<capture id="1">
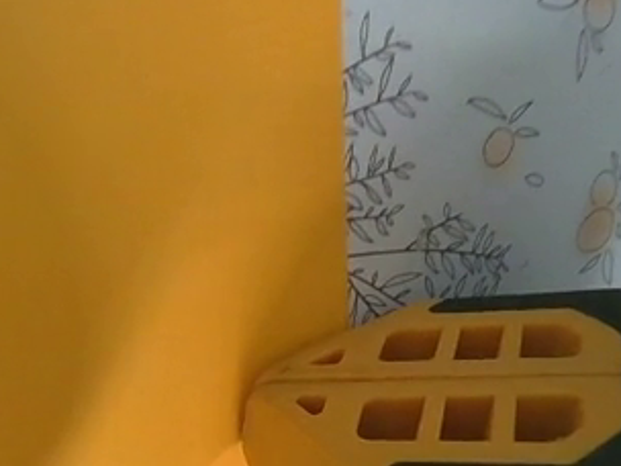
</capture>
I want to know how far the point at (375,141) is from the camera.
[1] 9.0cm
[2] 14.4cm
[2] 14.4cm
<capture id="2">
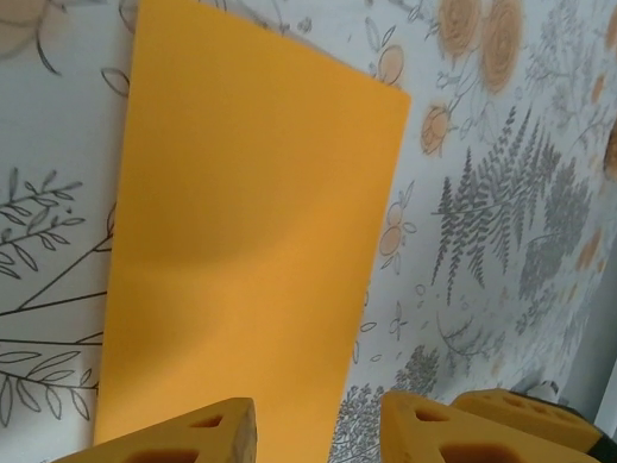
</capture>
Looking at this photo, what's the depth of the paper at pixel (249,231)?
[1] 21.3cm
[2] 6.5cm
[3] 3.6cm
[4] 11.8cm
[4] 11.8cm
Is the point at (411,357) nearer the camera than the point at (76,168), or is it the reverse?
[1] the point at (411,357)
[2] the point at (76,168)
[2] the point at (76,168)
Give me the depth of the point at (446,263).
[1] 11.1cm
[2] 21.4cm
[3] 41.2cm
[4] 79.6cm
[2] 21.4cm
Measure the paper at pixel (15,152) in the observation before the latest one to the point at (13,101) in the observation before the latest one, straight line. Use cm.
0.7cm
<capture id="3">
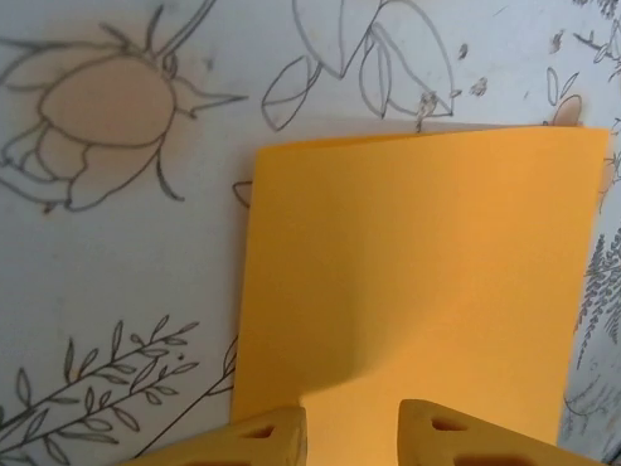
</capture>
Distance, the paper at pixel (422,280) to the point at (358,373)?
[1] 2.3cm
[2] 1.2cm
[1] 2.3cm
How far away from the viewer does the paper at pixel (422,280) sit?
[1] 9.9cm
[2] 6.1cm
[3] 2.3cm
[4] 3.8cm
[1] 9.9cm
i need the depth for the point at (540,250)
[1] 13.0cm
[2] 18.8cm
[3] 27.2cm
[1] 13.0cm
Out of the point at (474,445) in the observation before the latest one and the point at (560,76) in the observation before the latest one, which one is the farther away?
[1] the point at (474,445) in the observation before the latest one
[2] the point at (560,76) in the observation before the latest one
[2] the point at (560,76) in the observation before the latest one
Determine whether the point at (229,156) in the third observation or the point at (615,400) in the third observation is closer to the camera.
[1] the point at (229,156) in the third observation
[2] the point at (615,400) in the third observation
[1] the point at (229,156) in the third observation
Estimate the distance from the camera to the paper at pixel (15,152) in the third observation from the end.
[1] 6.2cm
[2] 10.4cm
[2] 10.4cm
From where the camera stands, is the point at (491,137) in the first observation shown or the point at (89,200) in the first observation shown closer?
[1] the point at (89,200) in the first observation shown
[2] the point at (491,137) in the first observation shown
[1] the point at (89,200) in the first observation shown
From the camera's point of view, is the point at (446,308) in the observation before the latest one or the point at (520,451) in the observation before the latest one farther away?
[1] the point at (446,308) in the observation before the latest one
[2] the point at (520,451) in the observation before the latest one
[1] the point at (446,308) in the observation before the latest one
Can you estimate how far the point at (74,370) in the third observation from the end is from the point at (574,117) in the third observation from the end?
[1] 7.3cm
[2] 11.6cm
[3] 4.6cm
[2] 11.6cm
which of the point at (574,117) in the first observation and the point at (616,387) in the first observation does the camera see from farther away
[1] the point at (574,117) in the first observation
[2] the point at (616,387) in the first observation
[1] the point at (574,117) in the first observation
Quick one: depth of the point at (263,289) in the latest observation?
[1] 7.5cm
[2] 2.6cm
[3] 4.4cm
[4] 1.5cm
[1] 7.5cm
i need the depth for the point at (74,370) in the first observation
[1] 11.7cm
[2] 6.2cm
[1] 11.7cm
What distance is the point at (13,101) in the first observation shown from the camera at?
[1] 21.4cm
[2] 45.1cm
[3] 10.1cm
[3] 10.1cm
